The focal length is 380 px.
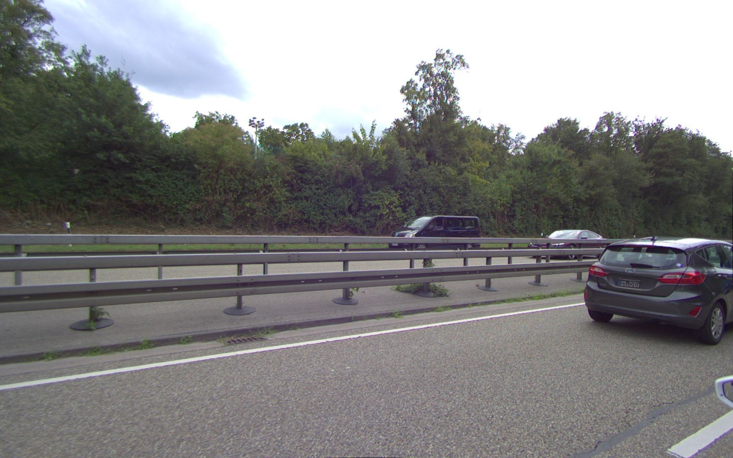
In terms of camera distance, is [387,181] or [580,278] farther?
[387,181]

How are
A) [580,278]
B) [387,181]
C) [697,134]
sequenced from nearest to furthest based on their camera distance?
[580,278], [387,181], [697,134]

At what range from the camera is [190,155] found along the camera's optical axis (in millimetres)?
21953

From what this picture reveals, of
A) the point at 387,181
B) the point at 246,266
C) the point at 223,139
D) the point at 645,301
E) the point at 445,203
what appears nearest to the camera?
the point at 645,301

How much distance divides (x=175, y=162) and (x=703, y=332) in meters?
23.0

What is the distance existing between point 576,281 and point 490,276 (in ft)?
17.4

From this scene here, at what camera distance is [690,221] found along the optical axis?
62746mm

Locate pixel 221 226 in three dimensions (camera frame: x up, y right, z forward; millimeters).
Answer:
(285, -8767, 22382)

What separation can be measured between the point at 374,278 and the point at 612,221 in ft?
158

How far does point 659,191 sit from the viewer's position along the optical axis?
54077mm

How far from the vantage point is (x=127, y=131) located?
1883cm

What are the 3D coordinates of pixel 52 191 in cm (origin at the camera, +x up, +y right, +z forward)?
(205, -1695, 2009)

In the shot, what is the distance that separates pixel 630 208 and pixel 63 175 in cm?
5724

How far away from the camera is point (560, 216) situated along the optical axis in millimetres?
42200

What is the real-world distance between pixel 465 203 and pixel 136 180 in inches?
970

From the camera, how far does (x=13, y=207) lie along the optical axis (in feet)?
60.2

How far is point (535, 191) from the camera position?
37523 millimetres

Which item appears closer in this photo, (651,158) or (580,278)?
(580,278)

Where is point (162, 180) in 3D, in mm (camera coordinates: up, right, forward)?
(2695, -11382, 20698)

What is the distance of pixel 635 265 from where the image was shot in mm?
4757

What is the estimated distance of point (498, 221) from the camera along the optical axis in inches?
1385

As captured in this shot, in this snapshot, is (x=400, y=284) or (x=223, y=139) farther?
(x=223, y=139)

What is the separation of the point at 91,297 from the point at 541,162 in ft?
129
